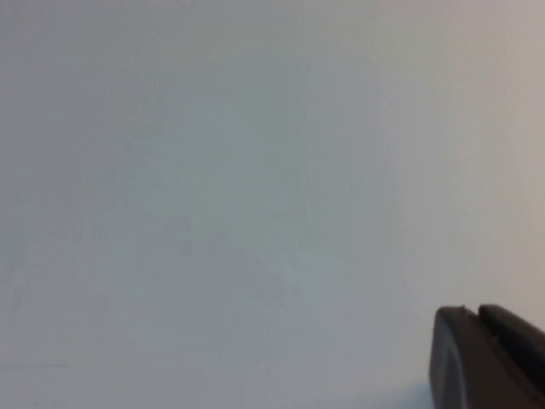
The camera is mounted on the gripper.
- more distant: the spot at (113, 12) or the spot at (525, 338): spot at (113, 12)
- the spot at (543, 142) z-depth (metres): 0.240
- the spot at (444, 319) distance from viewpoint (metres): 0.108
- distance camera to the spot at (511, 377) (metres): 0.079
